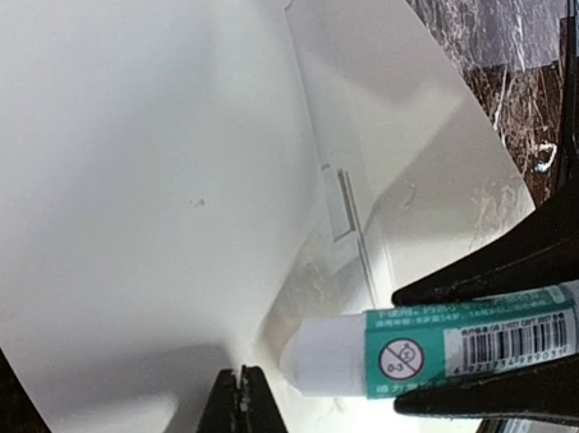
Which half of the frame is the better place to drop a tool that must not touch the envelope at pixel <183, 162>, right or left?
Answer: Right.
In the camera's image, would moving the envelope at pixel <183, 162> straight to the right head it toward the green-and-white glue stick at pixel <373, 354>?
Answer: Yes.
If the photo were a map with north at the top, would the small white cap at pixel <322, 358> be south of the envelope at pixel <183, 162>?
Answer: Yes.
